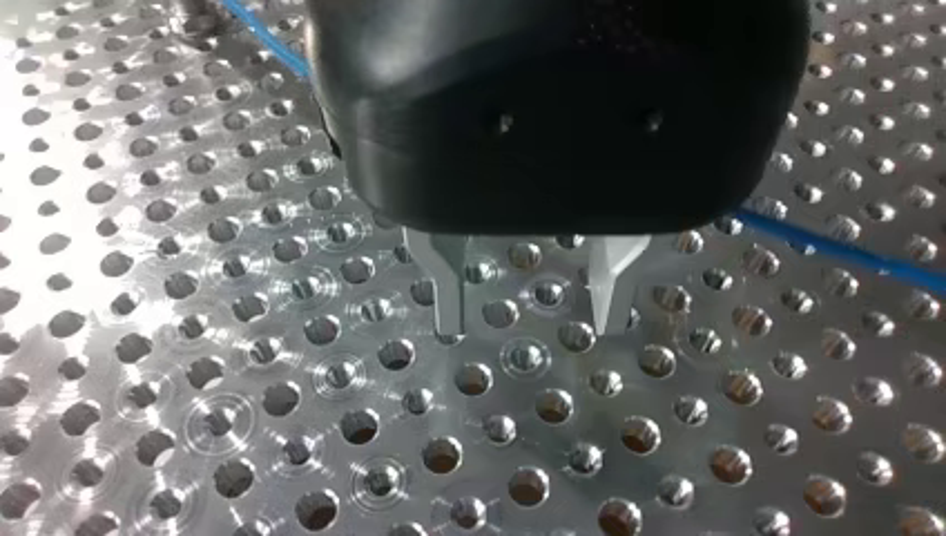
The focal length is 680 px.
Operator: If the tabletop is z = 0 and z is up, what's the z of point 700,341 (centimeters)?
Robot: 0.0 centimeters
